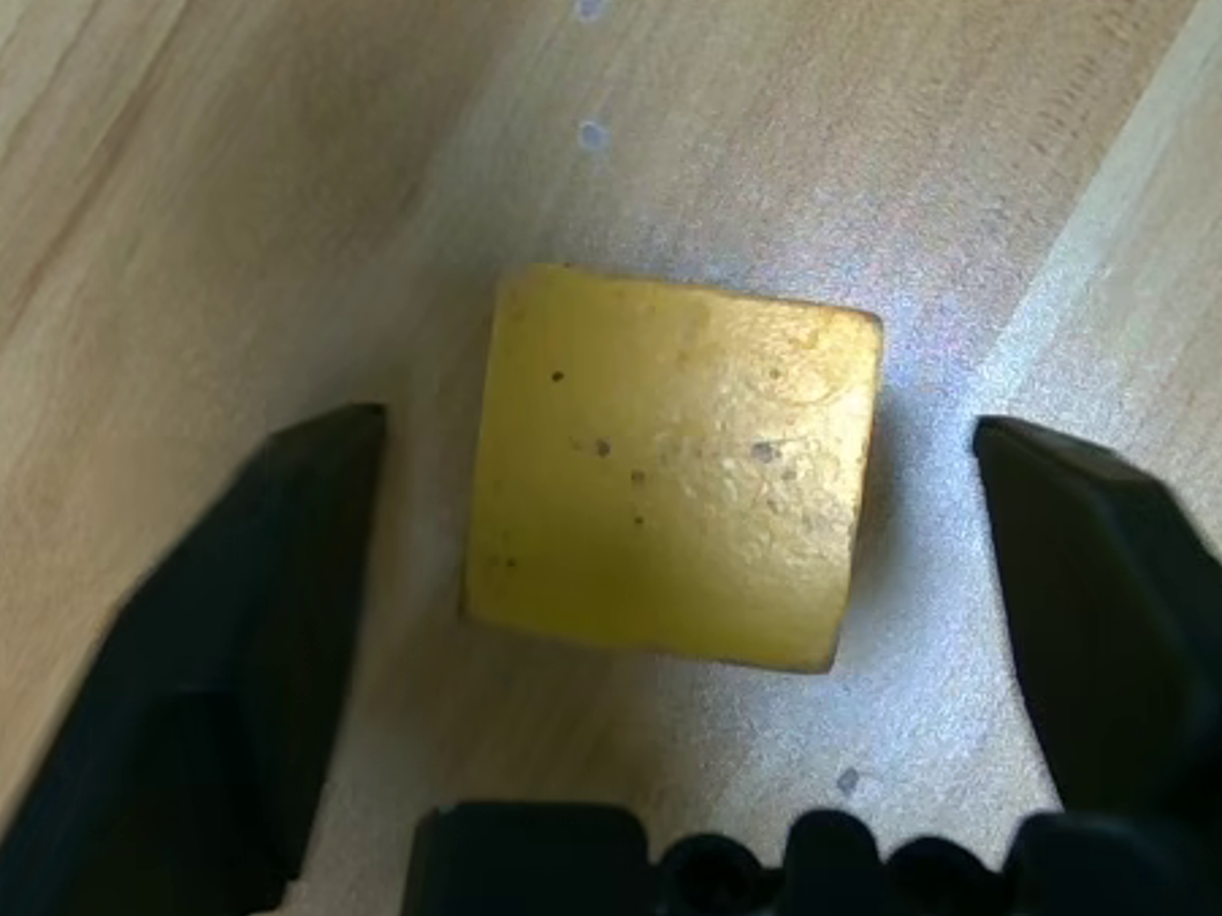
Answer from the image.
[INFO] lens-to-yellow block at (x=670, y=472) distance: 4 inches
